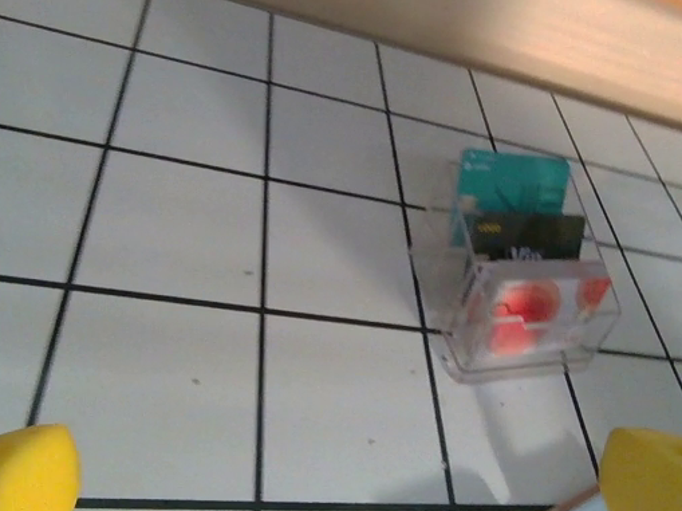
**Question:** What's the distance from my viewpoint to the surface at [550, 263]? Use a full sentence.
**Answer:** Measured from the camera, the surface at [550, 263] is 12.3 inches away.

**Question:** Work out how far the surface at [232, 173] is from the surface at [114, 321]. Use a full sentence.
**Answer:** Taking depth into account, the surface at [232, 173] and the surface at [114, 321] are 4.9 inches apart.

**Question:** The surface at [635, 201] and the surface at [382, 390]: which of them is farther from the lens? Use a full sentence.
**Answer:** For the surface at [635, 201] versus the surface at [382, 390], the deeper object is the surface at [635, 201].

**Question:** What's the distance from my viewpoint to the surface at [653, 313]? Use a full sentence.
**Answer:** Along the camera's viewing axis, the surface at [653, 313] is 16.0 inches out.

